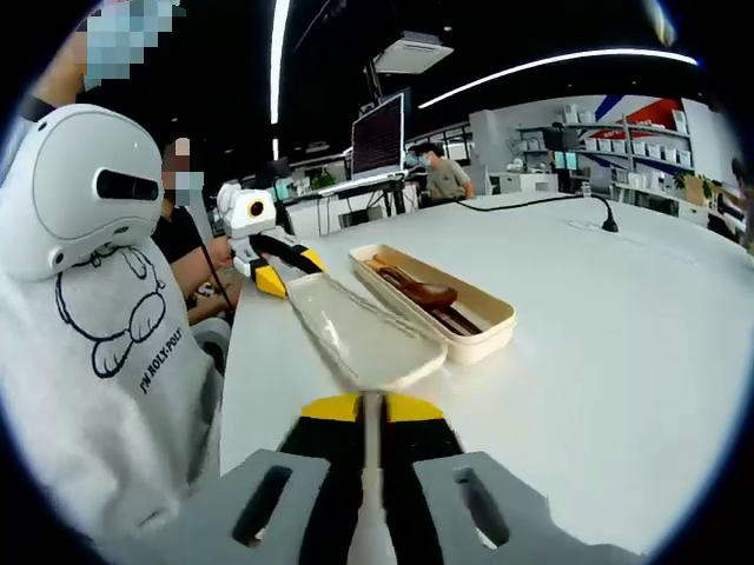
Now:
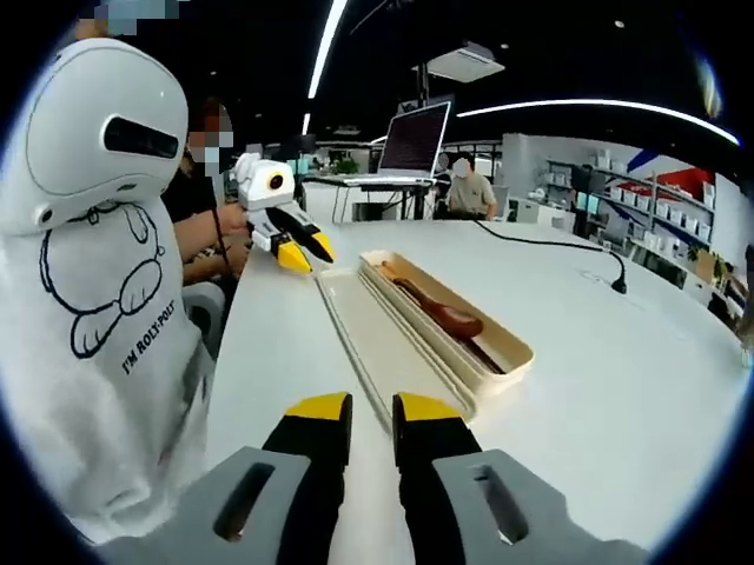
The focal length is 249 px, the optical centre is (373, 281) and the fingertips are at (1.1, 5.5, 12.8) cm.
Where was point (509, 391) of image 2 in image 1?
[497, 351]
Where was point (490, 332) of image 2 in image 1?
[469, 297]
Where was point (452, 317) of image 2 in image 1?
[430, 291]
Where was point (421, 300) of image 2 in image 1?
[401, 283]
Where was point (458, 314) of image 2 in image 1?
[437, 288]
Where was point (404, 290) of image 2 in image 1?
[388, 277]
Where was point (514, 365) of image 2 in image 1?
[493, 323]
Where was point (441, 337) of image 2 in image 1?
[417, 313]
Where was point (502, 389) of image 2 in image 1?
[490, 350]
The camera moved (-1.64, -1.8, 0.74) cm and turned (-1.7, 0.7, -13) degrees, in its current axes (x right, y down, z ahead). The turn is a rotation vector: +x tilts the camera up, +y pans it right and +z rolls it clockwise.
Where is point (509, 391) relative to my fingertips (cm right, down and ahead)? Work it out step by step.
Same point in image 1: (497, 351)
Lens distortion: too large to triangulate
Estimated depth ≈ 14.0 cm
Right of the camera ≈ 9.3 cm
Down from the camera ≈ 7.5 cm
Offset = (right, down, depth) − fingertips = (9.3, 7.5, 14.0) − (1.1, 5.5, 12.8) = (8.2, 2.0, 1.2) cm
Between the fingers? no
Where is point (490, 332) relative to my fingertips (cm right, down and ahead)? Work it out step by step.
Same point in image 1: (469, 297)
Lens distortion: too large to triangulate
Estimated depth ≈ 17.9 cm
Right of the camera ≈ 9.2 cm
Down from the camera ≈ 4.0 cm
Offset = (right, down, depth) − fingertips = (9.2, 4.0, 17.9) − (1.1, 5.5, 12.8) = (8.1, -1.5, 5.1) cm
Between the fingers? no
